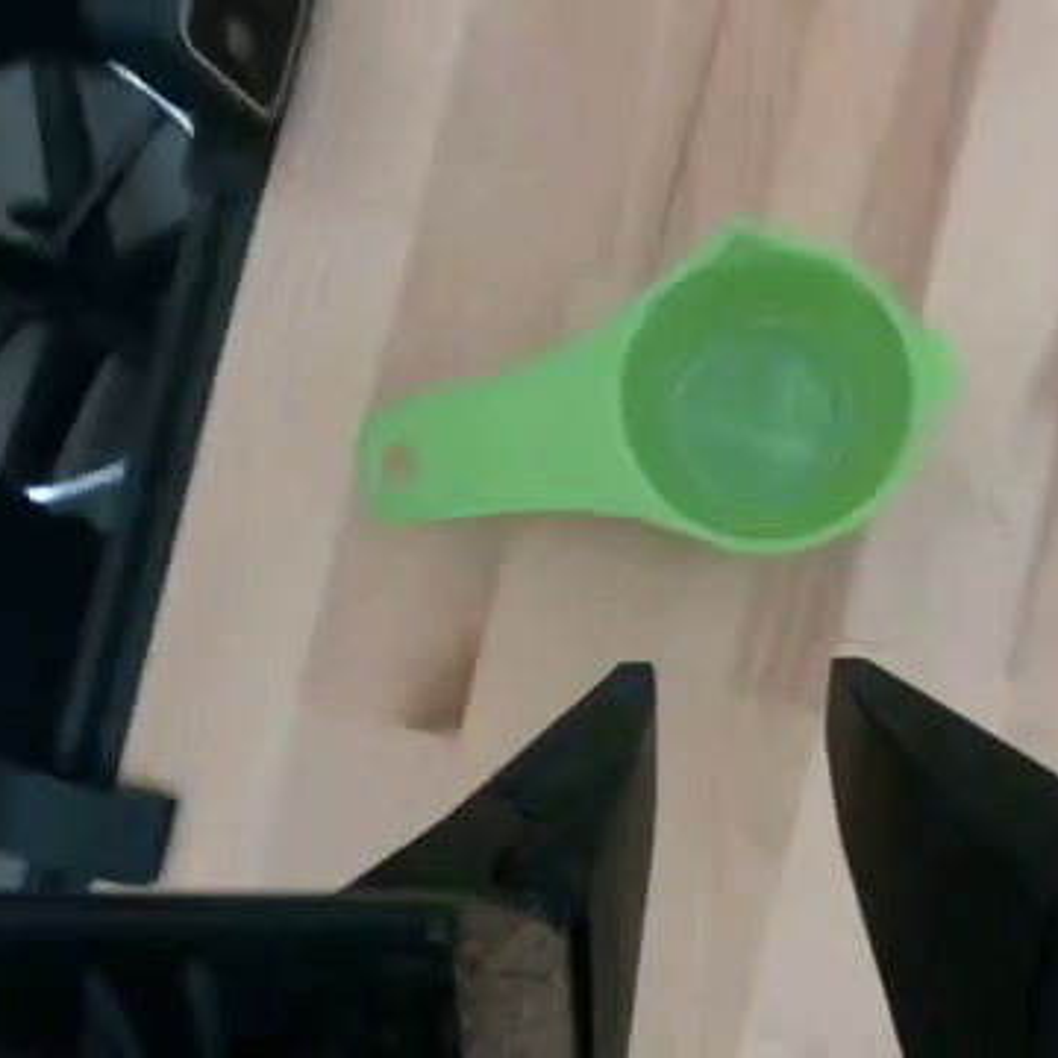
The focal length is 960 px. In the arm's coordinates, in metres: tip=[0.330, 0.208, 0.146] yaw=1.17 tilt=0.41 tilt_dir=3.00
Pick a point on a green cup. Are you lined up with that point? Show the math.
Green cup: at (736, 404)
Going straight down, the gripper lands at: (742, 627)
Gap right in the picture ≈ -0.003 m
Gap up in the picture ≈ 0.060 m
Picture right, in the arm's axes = (cos(yaw), sin(yaw)) = (cos(1.17), sin(1.17)) = (0.390, 0.921)
Picture up, in the arm's axes = (-sin(yaw), cos(yaw)) = (-0.921, 0.390)
Move = gap right × picture right + gap up × picture up = -0.003 × (0.390, 0.921) + 0.060 × (-0.921, 0.390) = (-0.056, 0.021) m
New position = tip + move = (0.330, 0.208) + (-0.056, 0.021) = (0.274, 0.229) m
Length of the move = √((-0.056)² + 0.021²) = 0.060 m
Lined up (within 0.02 m)? 0.060 ≥ 0.02, so no
